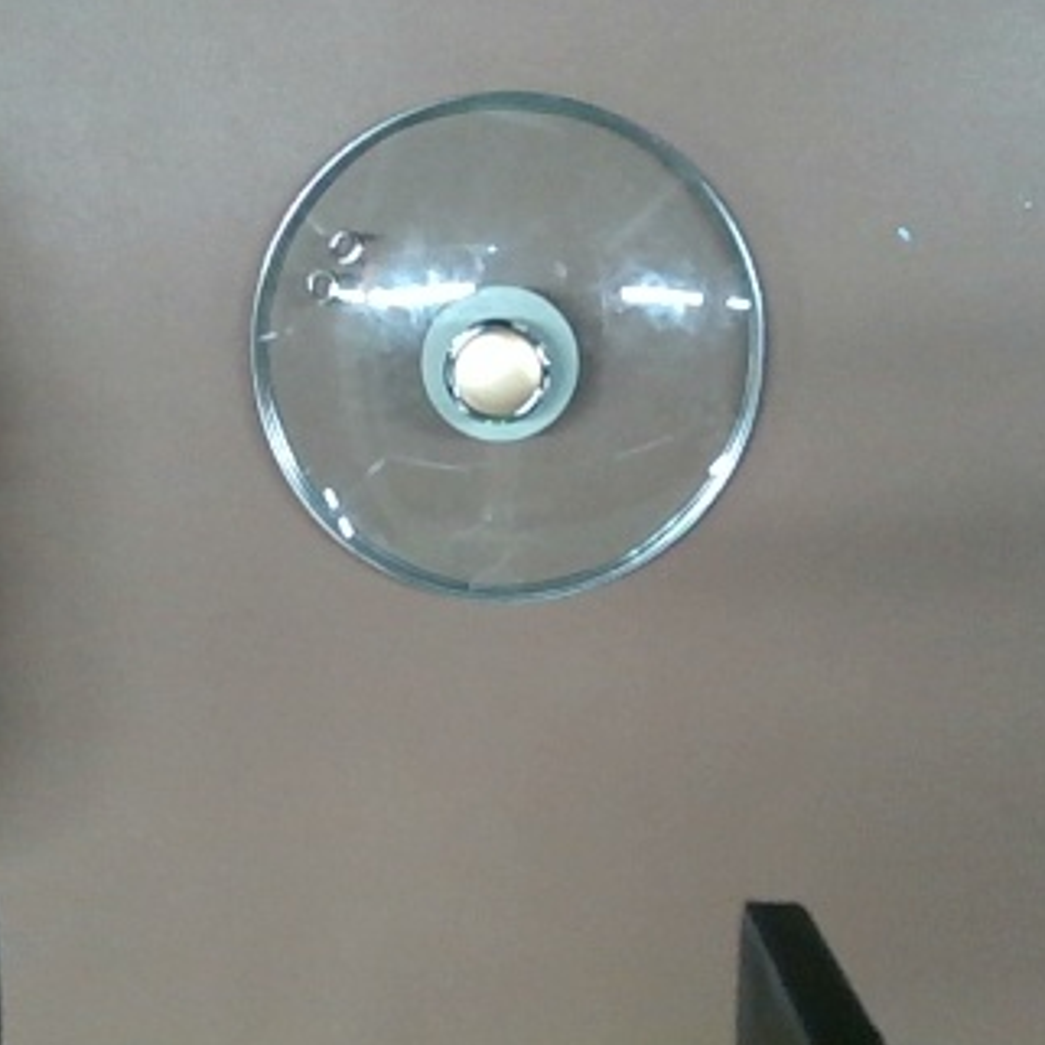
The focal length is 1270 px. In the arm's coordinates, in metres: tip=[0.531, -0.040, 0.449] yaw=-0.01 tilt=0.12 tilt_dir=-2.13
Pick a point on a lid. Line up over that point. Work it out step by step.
Lid: pixel (509, 317)
Spot straight below the gripper: (487, 443)
Gap right in the picture ≈ 0.012 m
Gap up in the picture ≈ 0.062 m
Picture right, in the arm's axes = (cos(yaw), sin(yaw)) = (cos(-0.01), sin(-0.01)) = (1.000, -0.010)
Picture up, in the arm's axes = (-sin(yaw), cos(yaw)) = (0.010, 1.000)
Move = gap right × picture right + gap up × picture up = 0.012 × (1.000, -0.010) + 0.062 × (0.010, 1.000) = (0.013, 0.062) m
Goal = tip + move = (0.531, -0.040) + (0.013, 0.062) = (0.544, 0.022) m
Length of the move = √(0.013² + 0.062²) = 0.063 m
Lined up already (within 0.02 m)? 0.063 ≥ 0.02, so no
